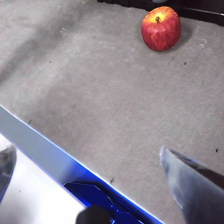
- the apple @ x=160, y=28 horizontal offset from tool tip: Right 12 centimetres.
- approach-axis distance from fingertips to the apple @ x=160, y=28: 28 centimetres.
